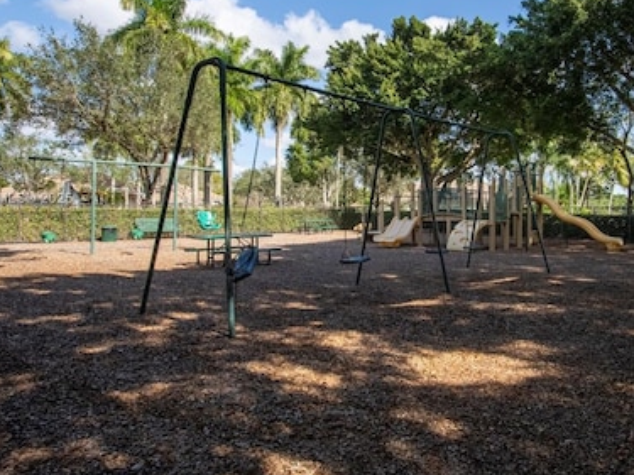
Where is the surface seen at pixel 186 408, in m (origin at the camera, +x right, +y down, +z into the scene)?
(-0.82, 1.10, 3.95)

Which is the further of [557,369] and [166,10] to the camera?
[166,10]

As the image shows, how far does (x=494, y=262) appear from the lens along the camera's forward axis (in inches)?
505

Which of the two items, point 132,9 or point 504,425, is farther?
point 132,9

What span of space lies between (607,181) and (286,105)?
39.6 metres

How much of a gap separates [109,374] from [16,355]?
3.85 ft

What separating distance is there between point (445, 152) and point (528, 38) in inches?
484

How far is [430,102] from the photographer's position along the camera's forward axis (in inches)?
1018

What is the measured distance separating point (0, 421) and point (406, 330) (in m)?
3.63

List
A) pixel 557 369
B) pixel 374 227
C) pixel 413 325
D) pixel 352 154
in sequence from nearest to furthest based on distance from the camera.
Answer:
pixel 557 369 → pixel 413 325 → pixel 374 227 → pixel 352 154

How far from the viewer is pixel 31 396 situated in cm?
431

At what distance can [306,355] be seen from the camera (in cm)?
517

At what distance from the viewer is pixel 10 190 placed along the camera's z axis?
63.5m

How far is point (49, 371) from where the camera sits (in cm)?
491

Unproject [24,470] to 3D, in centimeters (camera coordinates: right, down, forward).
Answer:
(-142, 115, 314)

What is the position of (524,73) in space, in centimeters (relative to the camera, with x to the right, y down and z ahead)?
(692, -546, 1782)

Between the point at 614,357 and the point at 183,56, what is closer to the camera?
the point at 614,357

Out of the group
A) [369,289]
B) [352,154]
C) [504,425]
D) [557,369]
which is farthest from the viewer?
[352,154]

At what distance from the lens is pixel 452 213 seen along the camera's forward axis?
1661cm

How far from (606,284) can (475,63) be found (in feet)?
48.9

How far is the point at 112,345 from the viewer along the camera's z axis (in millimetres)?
5678

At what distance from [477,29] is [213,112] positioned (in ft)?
46.5

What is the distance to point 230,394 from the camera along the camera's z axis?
4182 mm
